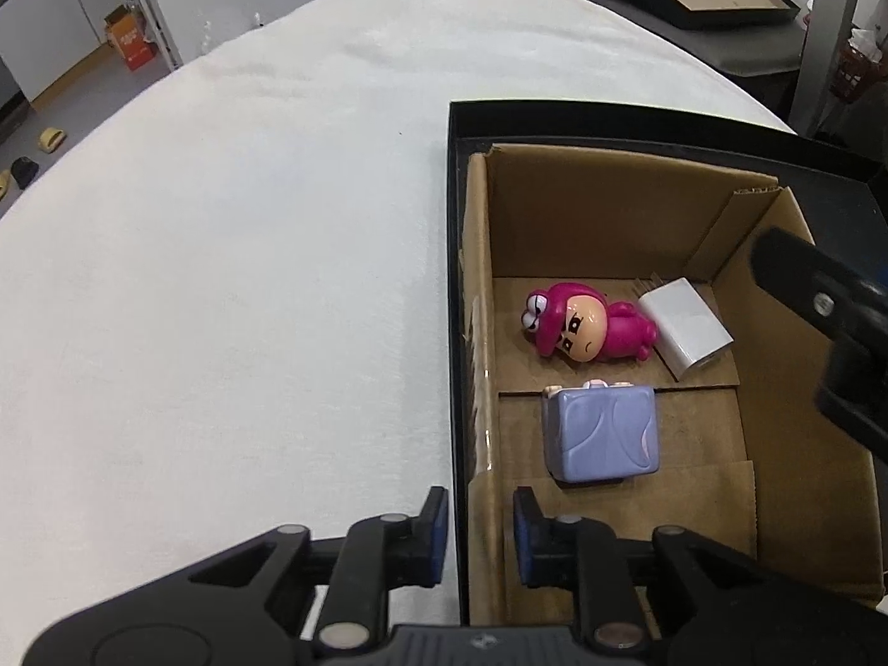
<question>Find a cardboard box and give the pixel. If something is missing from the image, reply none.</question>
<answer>[797, 370]</answer>
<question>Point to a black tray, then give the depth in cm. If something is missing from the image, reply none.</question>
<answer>[614, 124], 29.1 centimetres</answer>
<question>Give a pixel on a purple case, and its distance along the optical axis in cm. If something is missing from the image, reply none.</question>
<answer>[601, 436], 18.4 centimetres</answer>
